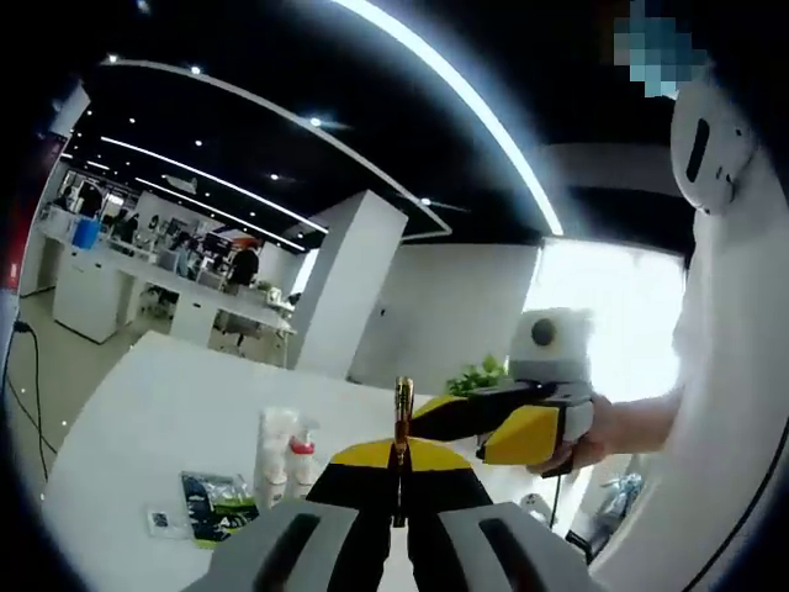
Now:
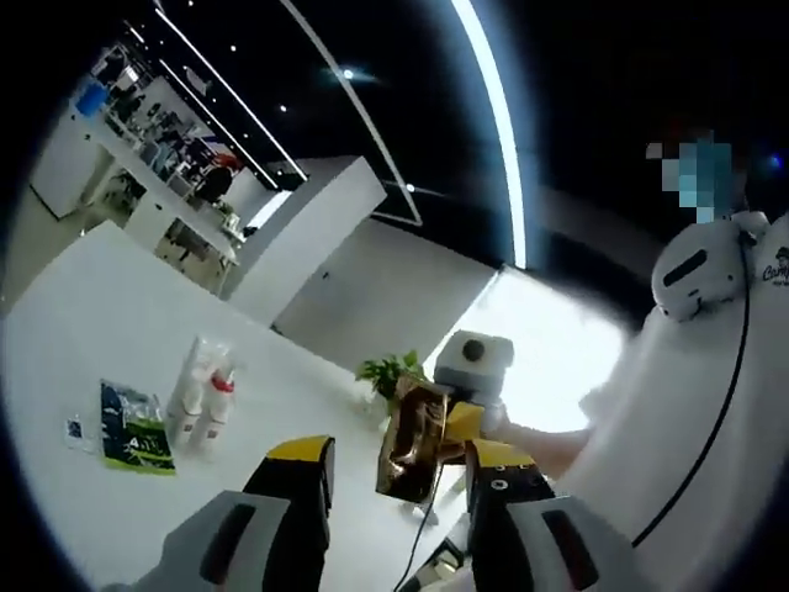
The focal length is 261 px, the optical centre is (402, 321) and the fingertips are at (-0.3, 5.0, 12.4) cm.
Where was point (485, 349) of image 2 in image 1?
[554, 327]
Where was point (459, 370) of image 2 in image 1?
[533, 360]
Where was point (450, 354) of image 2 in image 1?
[520, 345]
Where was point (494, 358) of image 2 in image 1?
[568, 333]
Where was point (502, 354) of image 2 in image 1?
[574, 326]
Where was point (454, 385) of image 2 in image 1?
[531, 379]
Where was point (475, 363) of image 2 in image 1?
[548, 346]
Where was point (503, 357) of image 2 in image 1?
[576, 328]
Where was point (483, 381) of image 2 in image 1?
[563, 364]
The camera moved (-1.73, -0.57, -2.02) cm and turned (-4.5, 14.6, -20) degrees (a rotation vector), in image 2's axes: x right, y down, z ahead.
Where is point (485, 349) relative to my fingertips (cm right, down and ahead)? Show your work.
Same point in image 1: (554, 327)
Lens distortion: too large to triangulate
Estimated depth ~ 26.9 cm
Right of the camera ~ 8.8 cm
Down from the camera ~ 3.0 cm
Offset = (right, down, depth) - fingertips = (8.8, 3.0, 26.9) - (-0.3, 5.0, 12.4) = (9.1, -2.0, 14.5) cm
Would closing now pinch that exact spot? no
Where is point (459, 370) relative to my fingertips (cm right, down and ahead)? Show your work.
Same point in image 1: (533, 360)
Lens distortion: too large to triangulate
Estimated depth ~ 26.7 cm
Right of the camera ~ 5.9 cm
Down from the camera ~ 5.2 cm
Offset = (right, down, depth) - fingertips = (5.9, 5.2, 26.7) - (-0.3, 5.0, 12.4) = (6.2, 0.2, 14.3) cm
Would closing now pinch that exact spot? no
